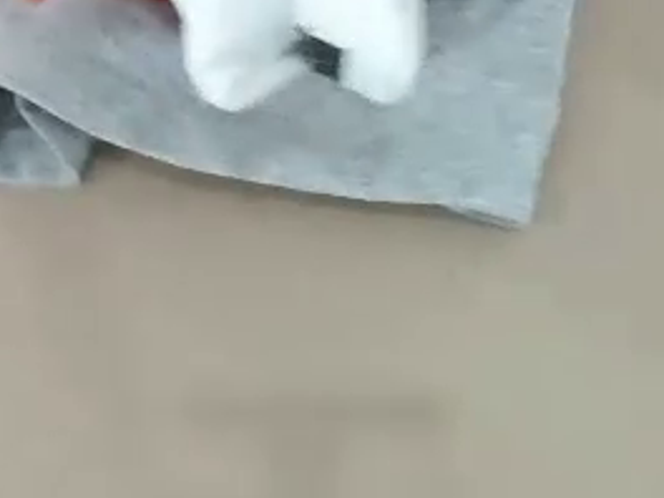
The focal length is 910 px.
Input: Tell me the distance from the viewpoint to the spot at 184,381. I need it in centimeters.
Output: 28.6 centimeters
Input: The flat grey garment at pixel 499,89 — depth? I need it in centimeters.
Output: 27.5 centimeters
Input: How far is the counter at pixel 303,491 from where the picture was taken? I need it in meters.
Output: 0.277 meters
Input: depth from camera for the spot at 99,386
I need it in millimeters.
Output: 289 millimeters
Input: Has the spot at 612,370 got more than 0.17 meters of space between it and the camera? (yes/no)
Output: Yes
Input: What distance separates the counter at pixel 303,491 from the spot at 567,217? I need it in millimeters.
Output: 120 millimeters
